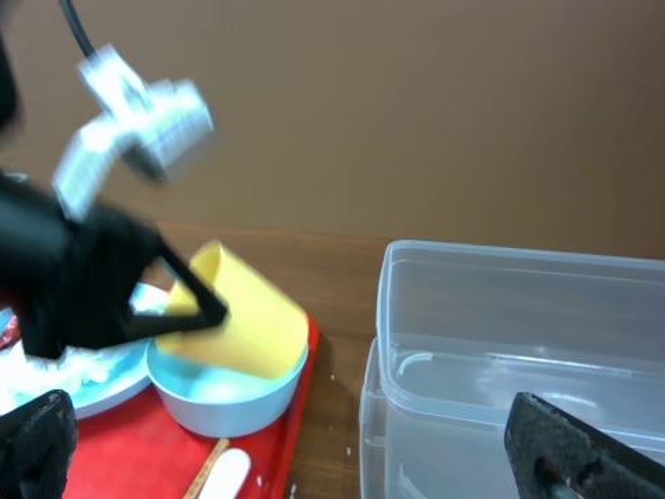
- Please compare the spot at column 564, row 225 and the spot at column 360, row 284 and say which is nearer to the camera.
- the spot at column 360, row 284
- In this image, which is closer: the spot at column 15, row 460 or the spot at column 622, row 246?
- the spot at column 15, row 460
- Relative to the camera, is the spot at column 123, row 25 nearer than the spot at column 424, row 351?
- no
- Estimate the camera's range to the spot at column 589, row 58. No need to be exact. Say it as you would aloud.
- fifty-two centimetres
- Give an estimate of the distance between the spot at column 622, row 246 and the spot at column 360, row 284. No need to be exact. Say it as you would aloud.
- thirty-five centimetres
